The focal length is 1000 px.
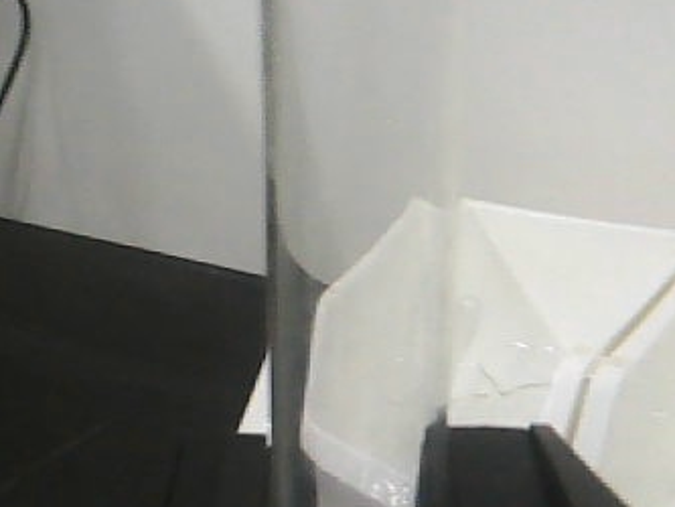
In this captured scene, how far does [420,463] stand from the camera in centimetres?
10.5

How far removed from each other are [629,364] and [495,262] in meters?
0.211

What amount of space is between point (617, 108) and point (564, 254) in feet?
0.336

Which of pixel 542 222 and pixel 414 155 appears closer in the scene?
pixel 414 155

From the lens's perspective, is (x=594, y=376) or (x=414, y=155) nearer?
(x=414, y=155)

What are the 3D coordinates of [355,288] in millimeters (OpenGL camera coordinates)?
(2, -4, -101)

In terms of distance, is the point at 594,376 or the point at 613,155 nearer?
the point at 594,376

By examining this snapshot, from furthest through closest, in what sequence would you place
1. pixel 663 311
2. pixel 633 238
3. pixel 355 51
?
pixel 633 238
pixel 663 311
pixel 355 51

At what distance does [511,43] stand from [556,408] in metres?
0.320

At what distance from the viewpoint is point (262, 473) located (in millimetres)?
103

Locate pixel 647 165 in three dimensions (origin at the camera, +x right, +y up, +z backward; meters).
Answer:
(0.196, 0.056, -0.632)

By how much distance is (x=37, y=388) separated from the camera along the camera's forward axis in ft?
2.316

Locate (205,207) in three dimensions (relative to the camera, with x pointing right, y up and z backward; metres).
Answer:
(-0.113, 0.039, -0.862)

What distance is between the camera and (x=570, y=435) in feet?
1.355

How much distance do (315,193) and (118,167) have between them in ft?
2.747

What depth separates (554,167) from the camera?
66.9 cm

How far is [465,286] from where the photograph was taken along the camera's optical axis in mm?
613

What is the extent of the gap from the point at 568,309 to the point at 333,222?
21.15 inches

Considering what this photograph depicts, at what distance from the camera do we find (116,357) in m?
0.747

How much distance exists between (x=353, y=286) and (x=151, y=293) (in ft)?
2.576

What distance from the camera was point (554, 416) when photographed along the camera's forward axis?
0.417m

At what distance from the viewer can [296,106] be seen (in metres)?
0.099

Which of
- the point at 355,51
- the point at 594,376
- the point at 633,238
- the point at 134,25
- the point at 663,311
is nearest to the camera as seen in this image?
the point at 355,51
